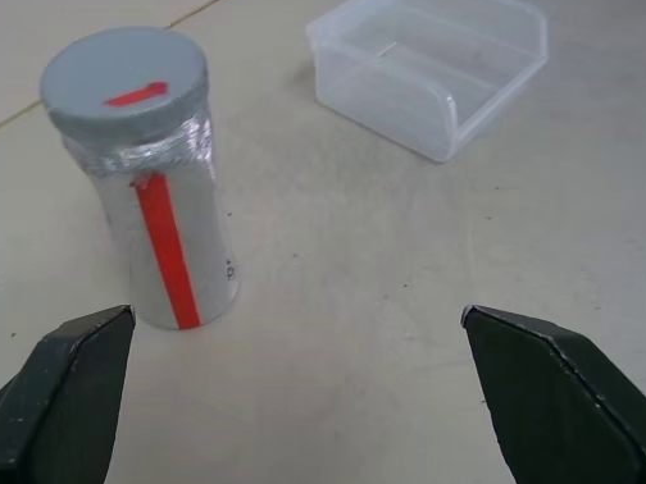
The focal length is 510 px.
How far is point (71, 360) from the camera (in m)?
0.072
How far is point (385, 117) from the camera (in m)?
0.264
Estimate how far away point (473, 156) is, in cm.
26.2
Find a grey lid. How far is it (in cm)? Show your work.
Location: (112, 64)
Endpoints: (40, 85), (207, 85)
Apparent size = 207 − 40 = 167 px
Actual size ≈ 4.9 cm
Distance from the camera = focal length × actual size ÷ apparent size = 510 × 4.9 ÷ 167 = 15.0 cm
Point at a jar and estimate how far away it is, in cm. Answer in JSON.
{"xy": [126, 90], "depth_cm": 14.1}
